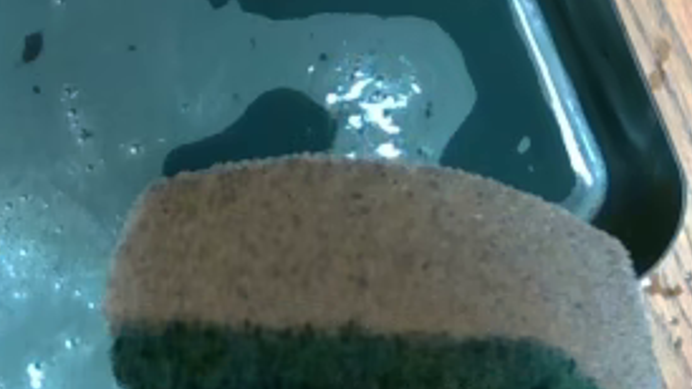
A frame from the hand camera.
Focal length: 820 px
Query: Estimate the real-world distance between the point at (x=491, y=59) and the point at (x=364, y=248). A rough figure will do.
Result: 19 centimeters
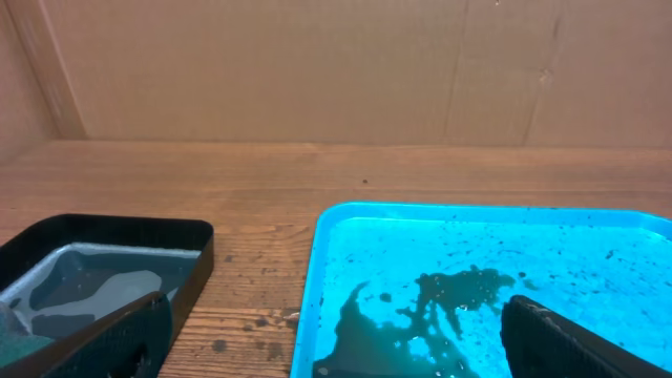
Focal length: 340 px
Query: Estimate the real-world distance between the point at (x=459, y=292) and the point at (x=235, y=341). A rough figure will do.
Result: 20 centimeters
